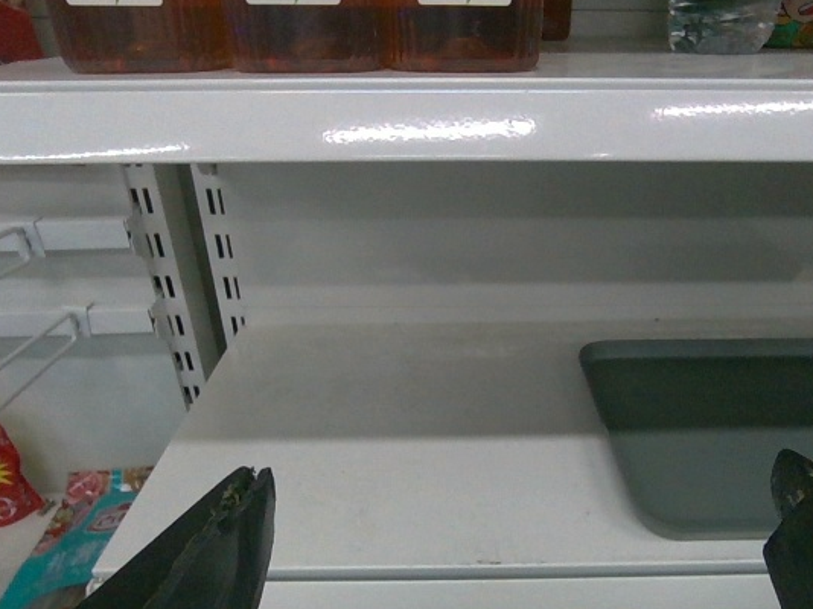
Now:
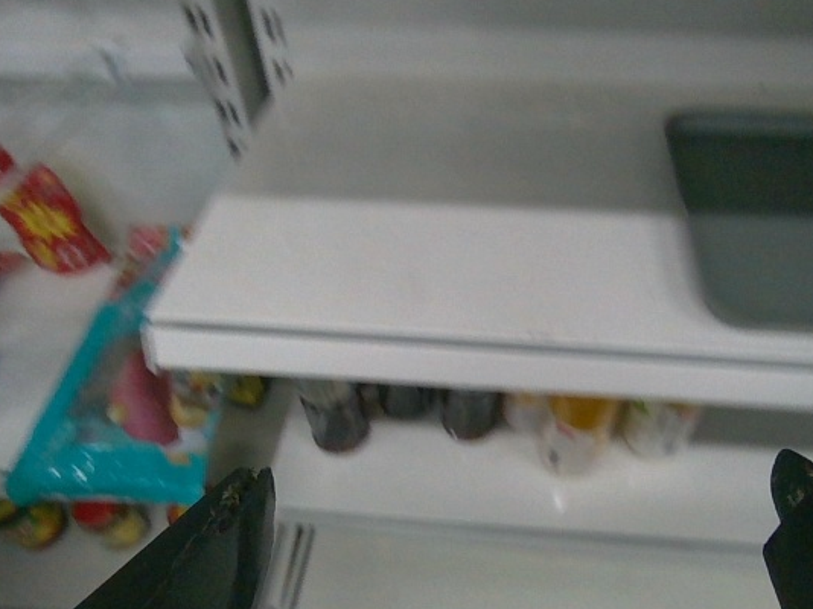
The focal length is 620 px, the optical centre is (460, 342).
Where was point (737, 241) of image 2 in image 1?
[657, 455]
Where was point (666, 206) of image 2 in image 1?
[589, 428]
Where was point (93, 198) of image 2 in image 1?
[35, 447]
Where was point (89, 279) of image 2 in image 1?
[16, 531]
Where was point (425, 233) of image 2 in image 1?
[373, 467]
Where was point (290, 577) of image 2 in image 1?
out of view
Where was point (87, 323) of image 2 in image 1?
[8, 581]
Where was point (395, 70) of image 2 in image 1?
[340, 320]
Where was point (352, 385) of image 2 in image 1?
out of view
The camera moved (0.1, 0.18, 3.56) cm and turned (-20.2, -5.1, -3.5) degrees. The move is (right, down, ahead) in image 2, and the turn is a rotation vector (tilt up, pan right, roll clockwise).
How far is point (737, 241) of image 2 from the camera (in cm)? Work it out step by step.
Same point in image 1: (657, 455)
Lens distortion: small
With the camera's turn undone = (657, 455) rotated by (20.2, 5.1, 3.5) degrees = (718, 248)
Shift in x = 718 - 737 = -19 px
Pixels from centre = 718 - 460 = 258 px
Depth = (focal length · move right - pixels from centre · move ahead) / shift = (620 · 0.1 - 258 · 3.56) / (-19) = (62 - 918.48) / (-19) = -856.48 / (-19) = 45.1 cm
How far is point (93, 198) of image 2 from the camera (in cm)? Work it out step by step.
Same point in image 1: (35, 447)
Lens distortion: small
With the camera's turn undone = (35, 447) rotated by (20.2, 5.1, 3.5) degrees = (109, 203)
Shift in x = 109 - 93 = 16 px
Pixels from centre = 109 - 460 = -351 px
Depth = (focal length · move right - pixels from centre · move ahead) / shift = (620 · 0.1 - (-351) · 3.56) / 16 = (62 - (-1249.56)) / 16 = 1311.56 / 16 = 82.0 cm
